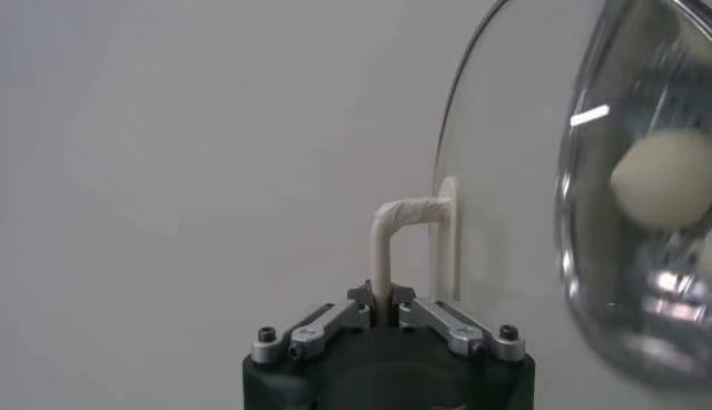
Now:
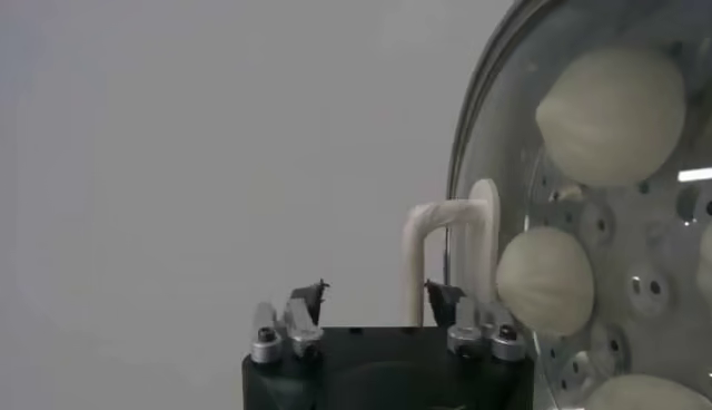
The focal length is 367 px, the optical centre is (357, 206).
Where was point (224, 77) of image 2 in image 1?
[366, 45]
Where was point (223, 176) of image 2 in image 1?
[353, 123]
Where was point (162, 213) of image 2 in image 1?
[301, 146]
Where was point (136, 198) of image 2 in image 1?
[283, 131]
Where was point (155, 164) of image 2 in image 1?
[302, 106]
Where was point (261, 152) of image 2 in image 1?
[388, 108]
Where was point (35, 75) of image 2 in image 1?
[229, 32]
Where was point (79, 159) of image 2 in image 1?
[247, 96]
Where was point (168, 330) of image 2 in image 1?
[290, 241]
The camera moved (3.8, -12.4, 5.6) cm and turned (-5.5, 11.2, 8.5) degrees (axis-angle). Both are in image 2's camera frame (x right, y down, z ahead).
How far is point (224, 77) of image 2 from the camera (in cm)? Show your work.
In image 1: (366, 45)
Lens distortion: small
With the camera's turn undone = (366, 45) rotated by (5.5, -11.2, -8.5) degrees = (264, 3)
Parallax in y = 3 − 77 = -74 px
Pixels from centre = 3 − 206 = -203 px
Depth = (focal length × move down − pixels from centre × move ahead) ÷ parallax = (367 × (-12.4) − (-203) × 5.6) ÷ (-74) = (-4550.8 − (-1136.8)) ÷ (-74) = -3414 ÷ (-74) = 46.1 cm
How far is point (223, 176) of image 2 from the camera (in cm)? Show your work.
In image 1: (353, 123)
Lens distortion: small
With the camera's turn undone = (353, 123) rotated by (5.5, -11.2, -8.5) degrees = (264, 90)
Parallax in y = 90 − 176 = -86 px
Pixels from centre = 90 − 206 = -116 px
Depth = (focal length × move down − pixels from centre × move ahead) ÷ parallax = (367 × (-12.4) − (-116) × 5.6) ÷ (-86) = (-4550.8 − (-649.6)) ÷ (-86) = -3901.2 ÷ (-86) = 45.4 cm
